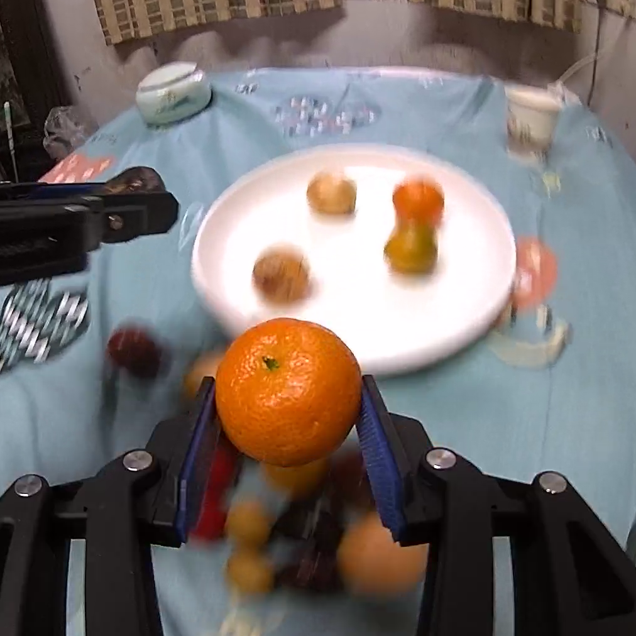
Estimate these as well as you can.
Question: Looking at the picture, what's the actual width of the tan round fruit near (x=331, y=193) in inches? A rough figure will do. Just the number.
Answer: 2

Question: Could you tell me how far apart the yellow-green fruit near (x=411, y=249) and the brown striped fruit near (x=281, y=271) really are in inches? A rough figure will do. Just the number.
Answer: 4

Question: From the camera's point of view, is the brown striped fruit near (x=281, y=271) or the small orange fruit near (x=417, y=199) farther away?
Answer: small orange fruit

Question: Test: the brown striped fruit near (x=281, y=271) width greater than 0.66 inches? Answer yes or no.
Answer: Yes.

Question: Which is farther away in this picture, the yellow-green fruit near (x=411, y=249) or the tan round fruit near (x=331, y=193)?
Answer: tan round fruit

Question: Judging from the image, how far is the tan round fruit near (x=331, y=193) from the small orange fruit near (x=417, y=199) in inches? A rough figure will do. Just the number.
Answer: 3

